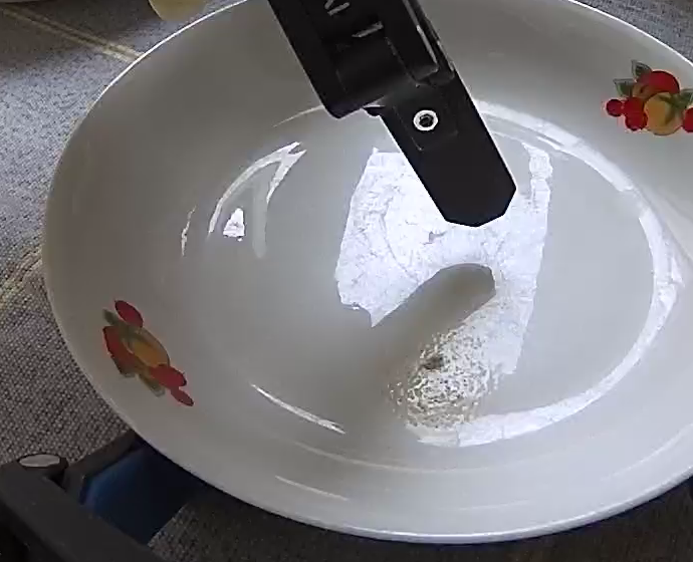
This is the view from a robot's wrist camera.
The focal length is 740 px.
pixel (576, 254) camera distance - 0.168 meters.
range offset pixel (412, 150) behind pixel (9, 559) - 0.050 meters.
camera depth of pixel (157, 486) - 0.117 meters.
